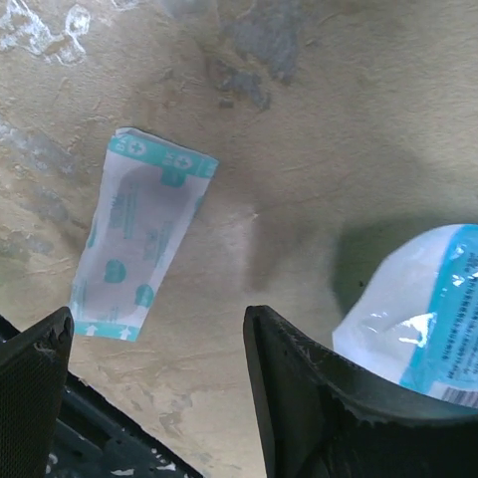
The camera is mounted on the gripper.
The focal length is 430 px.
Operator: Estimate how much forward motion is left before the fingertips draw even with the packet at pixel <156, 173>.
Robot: Roughly 0.8 inches
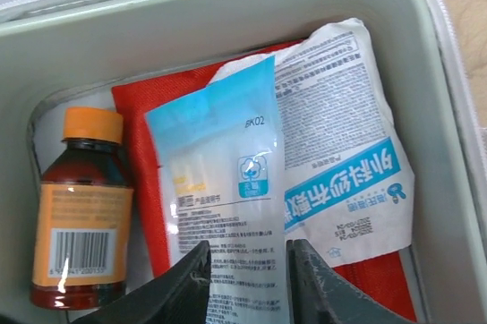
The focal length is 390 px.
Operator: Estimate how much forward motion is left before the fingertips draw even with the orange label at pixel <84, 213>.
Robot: Roughly 1.2 inches
